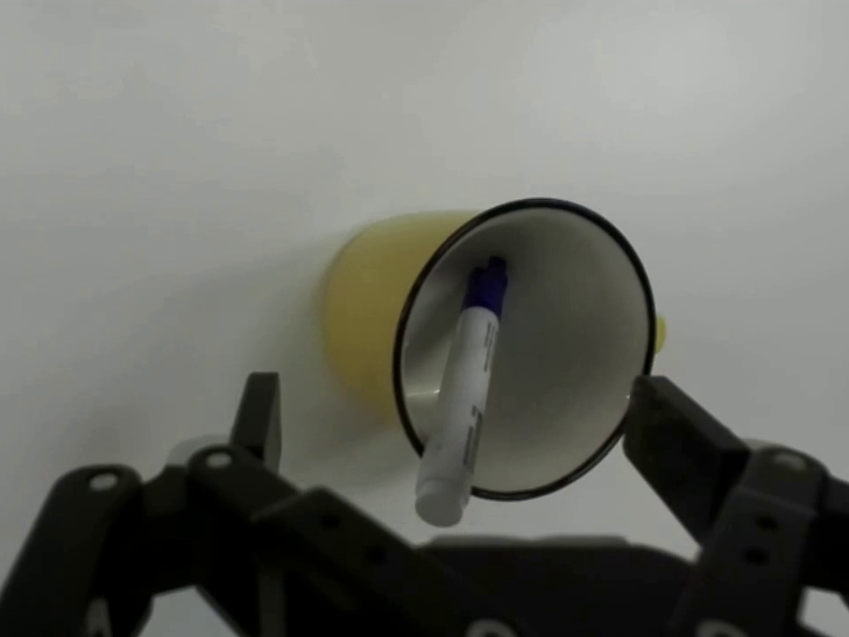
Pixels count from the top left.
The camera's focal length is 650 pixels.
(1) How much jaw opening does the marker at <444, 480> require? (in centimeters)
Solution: 1.4
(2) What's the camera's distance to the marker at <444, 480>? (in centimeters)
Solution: 17.3
